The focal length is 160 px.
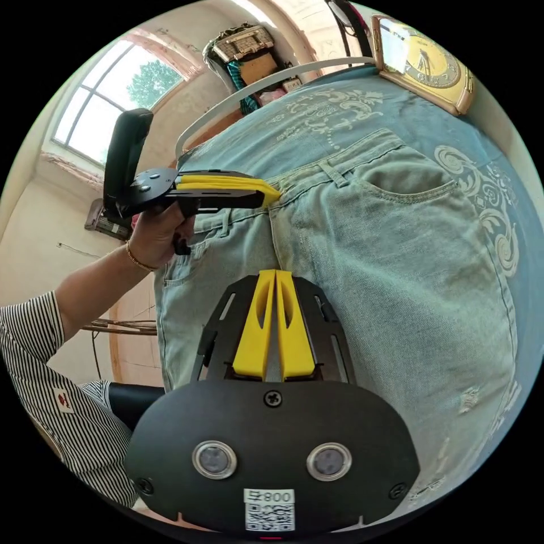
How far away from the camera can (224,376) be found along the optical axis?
0.06m

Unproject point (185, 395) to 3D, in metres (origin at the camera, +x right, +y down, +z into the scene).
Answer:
(-0.032, 0.042, 0.042)

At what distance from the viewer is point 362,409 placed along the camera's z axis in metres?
0.04

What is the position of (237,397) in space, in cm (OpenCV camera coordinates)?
(-1.2, 4.1, 4.4)

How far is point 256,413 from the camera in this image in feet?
0.13

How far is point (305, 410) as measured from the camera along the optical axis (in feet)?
0.14

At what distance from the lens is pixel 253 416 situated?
3.9 centimetres

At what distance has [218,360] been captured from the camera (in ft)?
0.20

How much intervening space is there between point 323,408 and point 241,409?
0.090 feet

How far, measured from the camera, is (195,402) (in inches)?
1.60

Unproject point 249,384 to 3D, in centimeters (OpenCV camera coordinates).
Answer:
(-0.9, 3.8, 4.9)

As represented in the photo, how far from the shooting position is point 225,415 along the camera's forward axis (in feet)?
0.13

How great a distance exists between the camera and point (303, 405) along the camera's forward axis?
0.141ft
